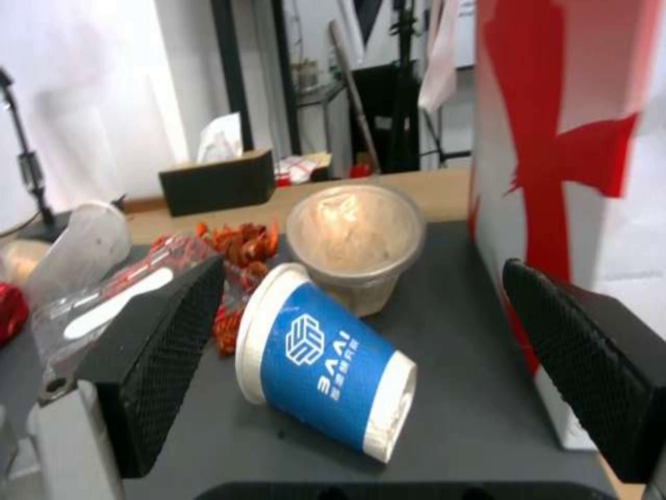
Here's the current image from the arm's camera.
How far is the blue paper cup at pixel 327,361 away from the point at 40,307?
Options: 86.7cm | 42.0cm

42.0cm

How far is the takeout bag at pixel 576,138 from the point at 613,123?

2.7cm

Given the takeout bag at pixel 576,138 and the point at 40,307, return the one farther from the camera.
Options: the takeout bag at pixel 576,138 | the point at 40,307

the point at 40,307

